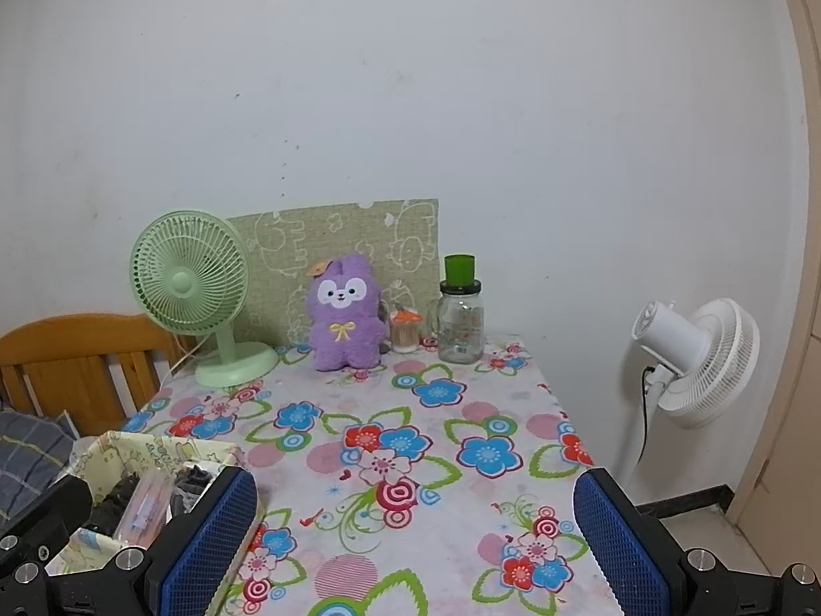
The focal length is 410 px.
Is the white floor fan at (x=705, y=353)'s pixel column index in the image lower than the purple plush toy's?
No
Where would you grab the green desk fan at (x=188, y=262), its left or right side, to pull it out toward the nearest side edge of the image?
Left
Is it accurate to tell a viewer of this photo that the purple plush toy sits on the right side of the white floor fan at (x=705, y=353)?
No
After a quarter turn to the right, which edge would the green desk fan at (x=188, y=262) be closer to, the top or bottom?
Top
